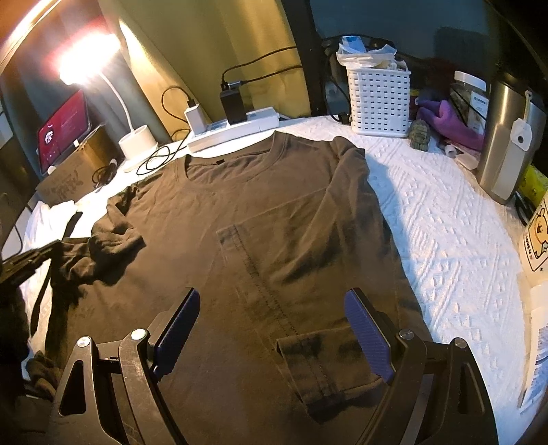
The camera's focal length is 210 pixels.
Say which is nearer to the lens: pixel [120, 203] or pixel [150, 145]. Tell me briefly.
Pixel [120, 203] is closer to the camera.
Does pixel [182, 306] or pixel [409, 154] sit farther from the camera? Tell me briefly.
Pixel [409, 154] is the more distant one.
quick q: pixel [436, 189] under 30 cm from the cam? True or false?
True.
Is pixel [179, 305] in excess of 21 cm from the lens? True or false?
False.
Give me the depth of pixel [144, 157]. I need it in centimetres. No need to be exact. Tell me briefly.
Estimated at 42 cm.
